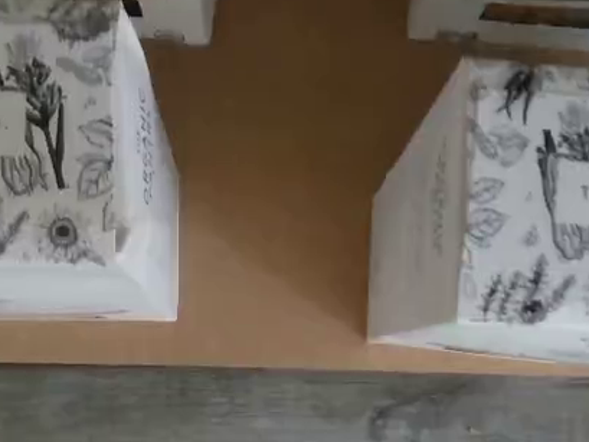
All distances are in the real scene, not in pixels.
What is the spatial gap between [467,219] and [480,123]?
0.075 ft

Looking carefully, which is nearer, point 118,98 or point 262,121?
point 118,98

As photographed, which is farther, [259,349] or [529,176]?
[259,349]

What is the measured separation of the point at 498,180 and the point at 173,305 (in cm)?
19.2

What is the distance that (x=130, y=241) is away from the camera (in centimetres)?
20.6

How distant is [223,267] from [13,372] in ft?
0.44

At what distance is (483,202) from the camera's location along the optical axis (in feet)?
0.66

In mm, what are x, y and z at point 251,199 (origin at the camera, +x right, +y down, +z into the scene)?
(-19, -10, 385)

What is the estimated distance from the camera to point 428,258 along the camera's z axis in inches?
9.40

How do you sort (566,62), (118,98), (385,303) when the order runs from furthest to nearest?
(566,62)
(385,303)
(118,98)

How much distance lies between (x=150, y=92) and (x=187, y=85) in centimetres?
15.8

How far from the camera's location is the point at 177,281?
14.62 inches

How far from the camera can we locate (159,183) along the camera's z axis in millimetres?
256

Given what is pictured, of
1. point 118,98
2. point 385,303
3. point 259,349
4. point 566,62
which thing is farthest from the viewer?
point 566,62

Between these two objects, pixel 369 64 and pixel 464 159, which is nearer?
pixel 464 159

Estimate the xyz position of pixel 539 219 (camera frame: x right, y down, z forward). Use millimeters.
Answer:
(57, 0, 201)

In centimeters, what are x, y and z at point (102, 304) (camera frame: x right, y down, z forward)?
(-6.2, 2.7, 28.2)

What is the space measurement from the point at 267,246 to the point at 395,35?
114 millimetres

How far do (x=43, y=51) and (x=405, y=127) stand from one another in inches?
8.77

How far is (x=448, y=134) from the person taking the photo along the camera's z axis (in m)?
0.22

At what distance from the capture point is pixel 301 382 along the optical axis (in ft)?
1.46

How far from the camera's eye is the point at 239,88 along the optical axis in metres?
0.39

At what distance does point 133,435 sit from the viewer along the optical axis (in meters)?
0.43
